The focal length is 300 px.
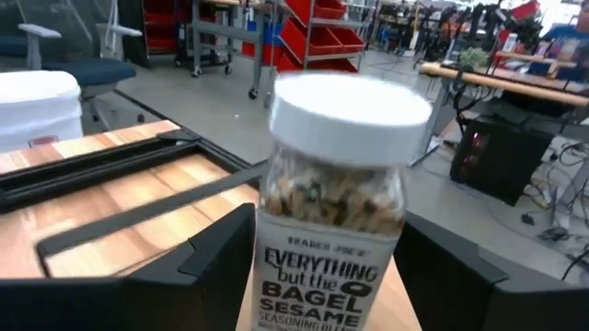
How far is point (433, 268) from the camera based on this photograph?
0.253 ft

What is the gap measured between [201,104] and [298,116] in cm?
308.4

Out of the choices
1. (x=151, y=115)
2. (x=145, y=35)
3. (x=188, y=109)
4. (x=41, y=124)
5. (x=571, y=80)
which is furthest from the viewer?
(x=145, y=35)

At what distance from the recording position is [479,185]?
83.22 inches

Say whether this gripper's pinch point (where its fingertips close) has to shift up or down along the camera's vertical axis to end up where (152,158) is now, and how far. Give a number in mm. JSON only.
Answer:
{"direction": "up", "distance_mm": 32}

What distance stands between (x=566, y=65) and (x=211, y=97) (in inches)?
112.76

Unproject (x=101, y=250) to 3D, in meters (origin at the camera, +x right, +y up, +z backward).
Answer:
(-0.221, -0.096, -0.336)

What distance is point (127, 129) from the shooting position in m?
0.61

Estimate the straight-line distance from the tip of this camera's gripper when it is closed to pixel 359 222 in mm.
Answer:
37

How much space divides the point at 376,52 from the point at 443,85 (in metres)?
3.46

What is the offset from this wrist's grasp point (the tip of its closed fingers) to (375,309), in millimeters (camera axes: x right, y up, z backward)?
(74, -134, -207)

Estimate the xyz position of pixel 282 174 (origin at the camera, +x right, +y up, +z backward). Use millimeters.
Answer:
(-3, -2, -75)

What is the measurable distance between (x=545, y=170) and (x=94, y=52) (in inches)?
139.55

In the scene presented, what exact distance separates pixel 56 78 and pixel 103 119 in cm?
97.2

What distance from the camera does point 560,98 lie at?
5.155ft

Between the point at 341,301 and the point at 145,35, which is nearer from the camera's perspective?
the point at 341,301

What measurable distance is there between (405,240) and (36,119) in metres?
1.52

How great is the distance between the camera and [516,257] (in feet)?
5.10

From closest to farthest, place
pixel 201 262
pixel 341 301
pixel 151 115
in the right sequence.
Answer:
pixel 201 262
pixel 341 301
pixel 151 115

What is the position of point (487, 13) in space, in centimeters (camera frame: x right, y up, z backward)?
(138.4, 111.0, -212.8)

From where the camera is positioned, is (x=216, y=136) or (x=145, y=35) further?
(x=145, y=35)

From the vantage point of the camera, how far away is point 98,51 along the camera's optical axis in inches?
91.17

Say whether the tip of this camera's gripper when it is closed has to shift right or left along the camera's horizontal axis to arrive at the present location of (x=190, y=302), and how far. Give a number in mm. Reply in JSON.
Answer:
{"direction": "left", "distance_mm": 30}

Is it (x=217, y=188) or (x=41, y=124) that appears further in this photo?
(x=41, y=124)

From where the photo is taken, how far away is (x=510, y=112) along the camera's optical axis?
1937mm

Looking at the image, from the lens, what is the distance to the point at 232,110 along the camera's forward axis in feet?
9.41

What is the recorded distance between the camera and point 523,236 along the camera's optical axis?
5.659 ft
